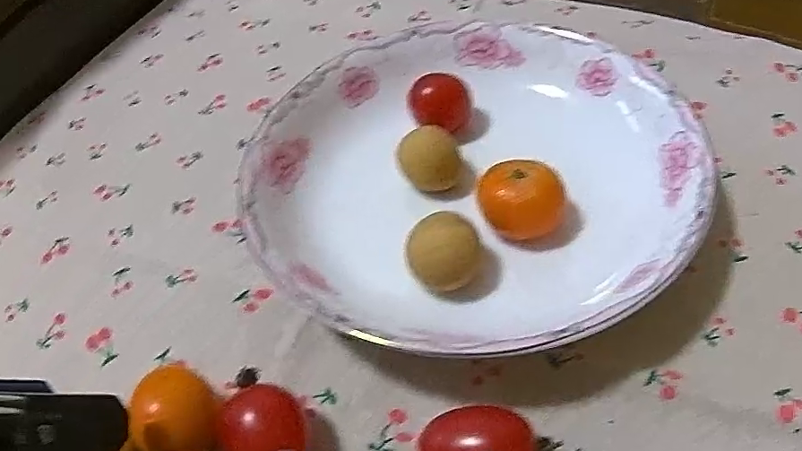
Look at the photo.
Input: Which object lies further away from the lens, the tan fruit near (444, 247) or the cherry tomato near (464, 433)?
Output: Between the tan fruit near (444, 247) and the cherry tomato near (464, 433), the one lying at greater depth is the tan fruit.
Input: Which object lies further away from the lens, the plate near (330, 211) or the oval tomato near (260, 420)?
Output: Between the plate near (330, 211) and the oval tomato near (260, 420), the one lying at greater depth is the plate.
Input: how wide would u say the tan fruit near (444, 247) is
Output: Edge to edge, the tan fruit near (444, 247) spans 2.7 centimeters.
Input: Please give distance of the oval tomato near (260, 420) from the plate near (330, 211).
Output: The straight-line distance between the oval tomato near (260, 420) and the plate near (330, 211) is 10.5 centimeters.
